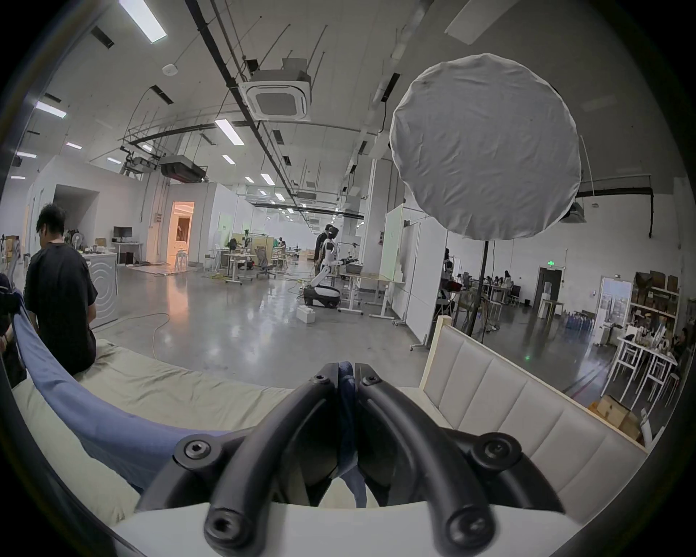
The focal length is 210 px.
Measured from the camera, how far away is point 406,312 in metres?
3.332

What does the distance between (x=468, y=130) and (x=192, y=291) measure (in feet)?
16.092

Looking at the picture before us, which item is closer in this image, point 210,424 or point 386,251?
point 210,424

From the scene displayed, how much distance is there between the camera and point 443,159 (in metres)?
0.697

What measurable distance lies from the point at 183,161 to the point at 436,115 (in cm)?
702.4

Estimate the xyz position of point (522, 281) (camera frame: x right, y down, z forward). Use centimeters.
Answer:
(691.0, 10.4, 627.4)

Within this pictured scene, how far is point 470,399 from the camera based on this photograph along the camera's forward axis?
57.0 centimetres

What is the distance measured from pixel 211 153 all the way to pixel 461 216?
813.0 centimetres

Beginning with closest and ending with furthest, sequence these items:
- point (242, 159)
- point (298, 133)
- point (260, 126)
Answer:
point (260, 126)
point (298, 133)
point (242, 159)

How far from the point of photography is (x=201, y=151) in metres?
4.916

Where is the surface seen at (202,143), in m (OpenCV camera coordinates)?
(-4.891, -4.522, 4.737)

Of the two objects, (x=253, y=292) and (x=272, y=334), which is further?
(x=253, y=292)

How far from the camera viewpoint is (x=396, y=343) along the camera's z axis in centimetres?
262.7

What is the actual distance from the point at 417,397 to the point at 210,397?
0.911 metres

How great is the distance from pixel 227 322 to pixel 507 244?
9.209 meters

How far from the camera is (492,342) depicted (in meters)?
3.175

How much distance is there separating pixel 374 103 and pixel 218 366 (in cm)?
496.3

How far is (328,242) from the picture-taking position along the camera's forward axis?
3.801 m

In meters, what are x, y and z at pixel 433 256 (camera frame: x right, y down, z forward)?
(1.132, -0.299, 2.593)

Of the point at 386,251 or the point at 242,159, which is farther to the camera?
the point at 242,159

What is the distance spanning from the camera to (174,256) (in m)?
5.428

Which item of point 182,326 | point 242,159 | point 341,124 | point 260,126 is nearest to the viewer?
point 182,326

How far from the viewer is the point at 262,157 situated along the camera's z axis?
19.380ft
